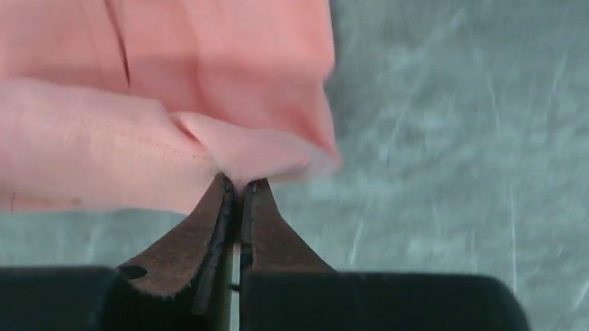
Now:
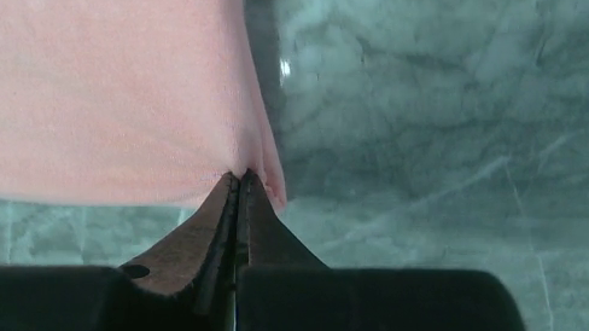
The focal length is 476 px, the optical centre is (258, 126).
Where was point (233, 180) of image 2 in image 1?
on the gripper
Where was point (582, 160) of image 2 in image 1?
[502, 9]
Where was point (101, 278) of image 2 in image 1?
on the gripper
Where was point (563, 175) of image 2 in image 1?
[493, 20]
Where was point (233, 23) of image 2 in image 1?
out of view
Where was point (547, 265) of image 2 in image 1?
[492, 80]
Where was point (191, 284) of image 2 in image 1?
on the gripper
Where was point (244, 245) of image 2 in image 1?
on the gripper
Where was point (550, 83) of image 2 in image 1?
out of view
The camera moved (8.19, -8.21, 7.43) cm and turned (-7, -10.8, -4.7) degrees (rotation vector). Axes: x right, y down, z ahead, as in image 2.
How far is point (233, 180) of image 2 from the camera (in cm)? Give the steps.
Same point in image 1: it moves with the camera, so can't triangulate
Depth by eye ≈ 13.9 cm
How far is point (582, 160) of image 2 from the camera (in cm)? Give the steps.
Same point in image 1: (502, 9)
Lens distortion: small
Without the rotation = (502, 9) rotated by (7, 10.8, 4.7) degrees = (656, -47)
Parallax in y = -47 − 160 = -207 px
Pixels from centre = -47 − 126 = -173 px
Depth = (focal length × move down − pixels from centre × move ahead) ÷ parallax = (476 × (-8.21) − (-173) × 7.43) ÷ (-207) = (-3907.96 − (-1285.39)) ÷ (-207) = -2622.57 ÷ (-207) = 12.7 cm
